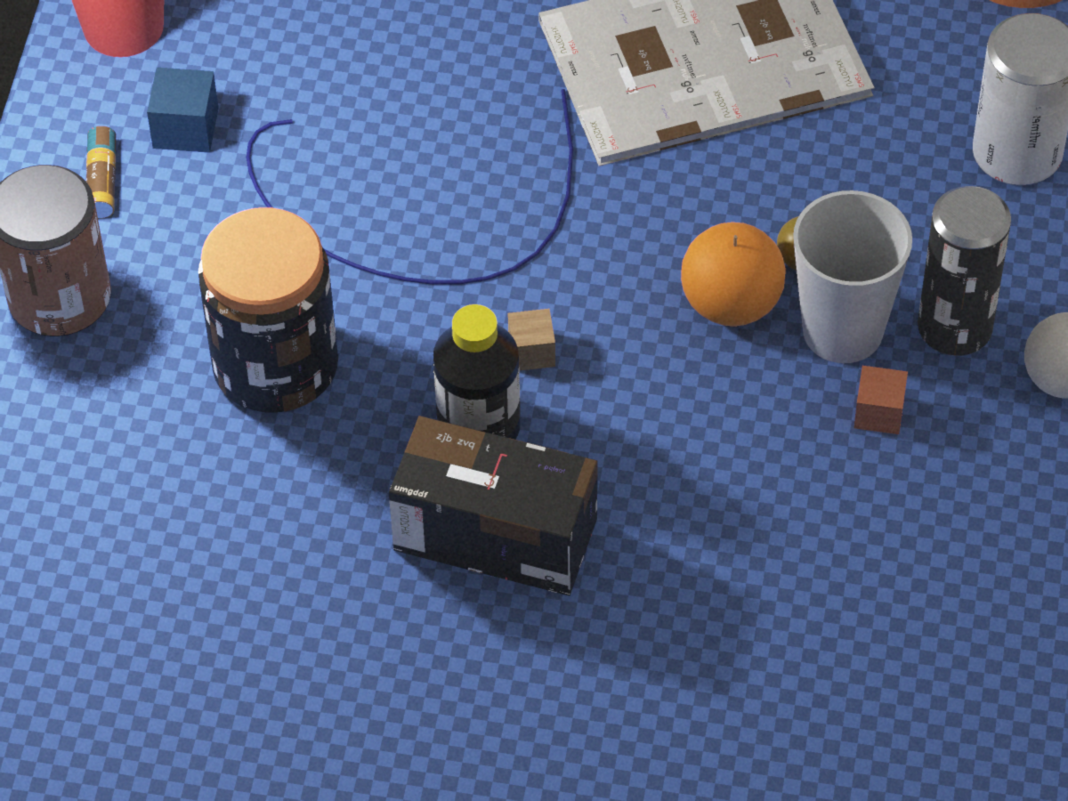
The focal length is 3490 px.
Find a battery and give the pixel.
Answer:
(101, 168)

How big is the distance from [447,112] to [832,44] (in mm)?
292

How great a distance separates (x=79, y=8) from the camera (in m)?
2.577

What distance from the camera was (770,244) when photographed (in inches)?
95.95

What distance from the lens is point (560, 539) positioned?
228.9 cm

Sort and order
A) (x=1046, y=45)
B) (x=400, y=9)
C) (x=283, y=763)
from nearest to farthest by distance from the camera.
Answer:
(x=283, y=763) → (x=1046, y=45) → (x=400, y=9)

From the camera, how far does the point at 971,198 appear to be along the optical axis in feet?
7.753

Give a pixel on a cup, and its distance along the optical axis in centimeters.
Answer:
[849,271], 245.6 centimeters

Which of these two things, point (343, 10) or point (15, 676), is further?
point (343, 10)

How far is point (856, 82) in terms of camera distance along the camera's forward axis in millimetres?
2581

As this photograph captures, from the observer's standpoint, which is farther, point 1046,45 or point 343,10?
point 343,10

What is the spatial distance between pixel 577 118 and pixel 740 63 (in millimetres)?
129

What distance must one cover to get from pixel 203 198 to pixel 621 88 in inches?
12.58

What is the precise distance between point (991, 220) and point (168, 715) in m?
0.642

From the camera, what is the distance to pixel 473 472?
2314 millimetres

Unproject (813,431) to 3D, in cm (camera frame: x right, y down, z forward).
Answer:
(19.3, 2.1, 241.8)

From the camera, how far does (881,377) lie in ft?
7.890

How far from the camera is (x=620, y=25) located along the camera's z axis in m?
2.615

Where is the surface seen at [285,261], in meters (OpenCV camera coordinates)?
(-0.167, -0.094, 2.343)
